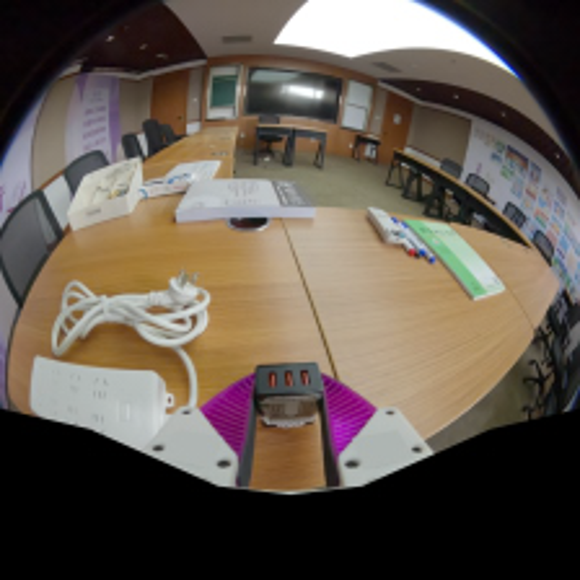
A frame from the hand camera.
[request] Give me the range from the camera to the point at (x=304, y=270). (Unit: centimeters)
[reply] around 32.9 cm
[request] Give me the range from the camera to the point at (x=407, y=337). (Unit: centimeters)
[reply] around 25.7 cm
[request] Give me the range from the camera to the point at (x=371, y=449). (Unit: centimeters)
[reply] around 6.7 cm
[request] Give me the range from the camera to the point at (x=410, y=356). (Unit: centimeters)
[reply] around 23.8 cm
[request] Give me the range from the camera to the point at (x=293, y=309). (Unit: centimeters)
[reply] around 27.4 cm
